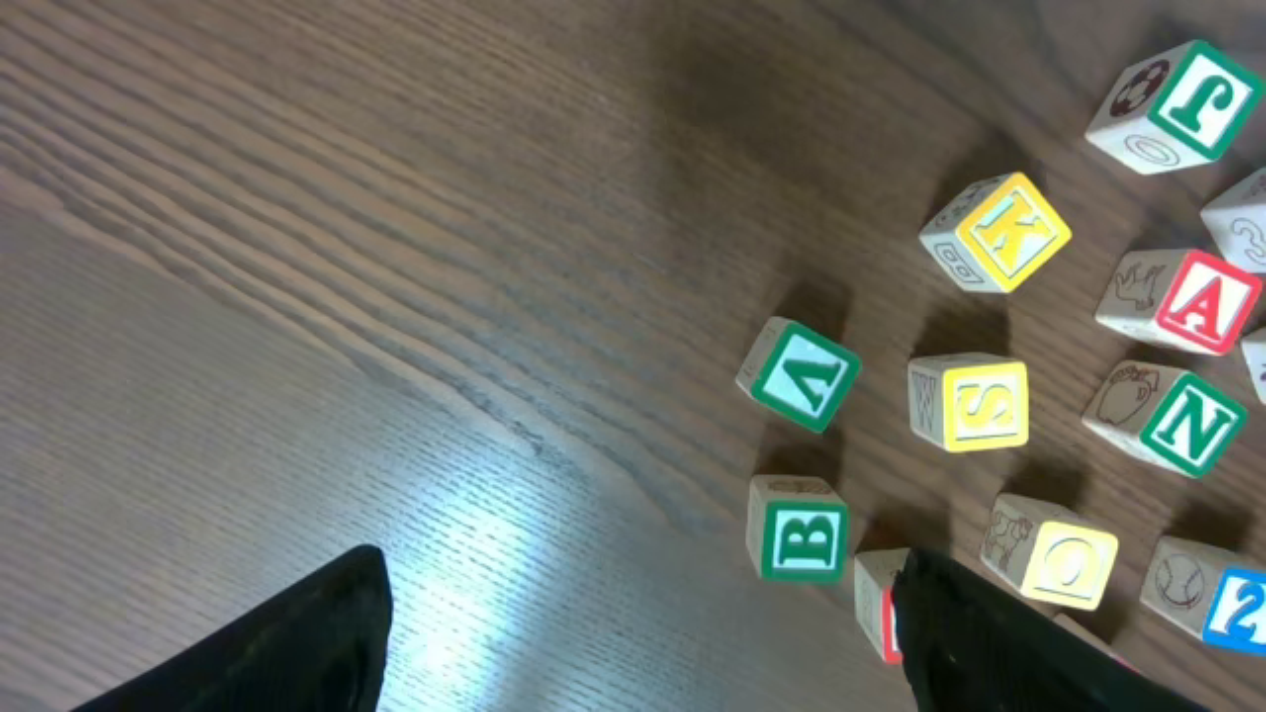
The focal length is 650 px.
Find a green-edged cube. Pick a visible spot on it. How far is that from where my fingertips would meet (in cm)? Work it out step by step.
Where the fingertips would meet: at (631, 584), depth ≈ 9.5 cm
Green-edged cube: at (798, 374), depth ≈ 22.2 cm
Ahead = object depth - fingertip depth = 22.2 - 9.5 = 12.7 cm
Right of the fingertips ≈ 5.6 cm
Down from the fingertips ≈ -2.7 cm
Straight-line distance = √(ahead² + right² + down²) = √(12.7² + 5.6² + (-2.7)²) = 14.1 cm
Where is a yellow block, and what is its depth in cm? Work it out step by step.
Pixel: (1013, 230)
Opposite edges: (979, 263), (1046, 202)
Span in pixels = √((1046 - 979)² + (263 - 202)²) = 91 px
Actual span ≈ 3.0 cm
Distance from the camera = focal length × actual span / span in pixels = 650 × 3.0 / 91 = 21.4 cm
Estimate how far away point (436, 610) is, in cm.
26.5
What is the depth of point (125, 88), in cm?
23.9
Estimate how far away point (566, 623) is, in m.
0.27
